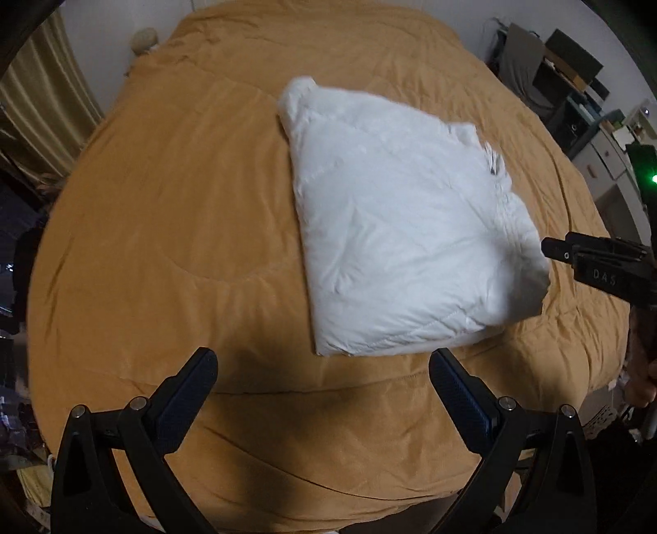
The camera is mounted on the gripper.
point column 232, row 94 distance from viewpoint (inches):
17.6
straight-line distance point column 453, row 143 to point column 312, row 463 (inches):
16.7
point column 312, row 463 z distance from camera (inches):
9.1
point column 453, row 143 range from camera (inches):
10.3
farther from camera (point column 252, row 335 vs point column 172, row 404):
point column 252, row 335
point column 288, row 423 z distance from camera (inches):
9.9
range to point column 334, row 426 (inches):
10.0
